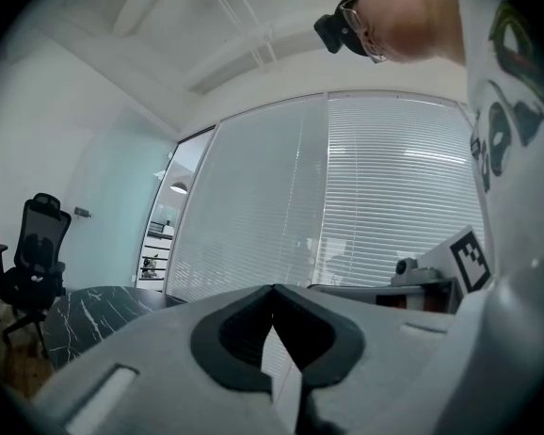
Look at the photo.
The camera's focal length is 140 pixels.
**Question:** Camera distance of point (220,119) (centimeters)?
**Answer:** 135.4 cm

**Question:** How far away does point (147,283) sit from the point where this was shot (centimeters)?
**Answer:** 177.3 cm

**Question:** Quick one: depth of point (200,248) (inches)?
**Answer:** 37.6 in

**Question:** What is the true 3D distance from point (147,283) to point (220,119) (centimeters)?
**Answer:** 267.7 cm

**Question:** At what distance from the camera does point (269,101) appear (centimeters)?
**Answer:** 109.8 cm

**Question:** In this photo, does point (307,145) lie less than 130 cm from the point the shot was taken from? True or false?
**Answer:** true

